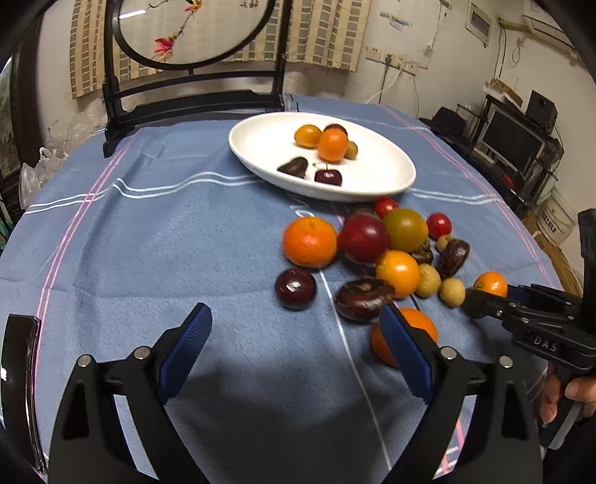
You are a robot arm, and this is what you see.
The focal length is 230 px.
1. how far away is the spot at pixel (x=268, y=63) from the camera in this shot
808 mm
2. What's the front-to-back distance from the spot at pixel (x=217, y=266) to the spot at pixel (x=181, y=215), relative to the camera?
30 mm
3. depth of the spot at pixel (x=210, y=426)
94 mm
4. Work out how far the spot at pixel (x=396, y=401) is from the camera's viewpoint.
113 mm
5. Less than 300 mm from the camera: is that where the spot at pixel (x=335, y=336) is?
yes
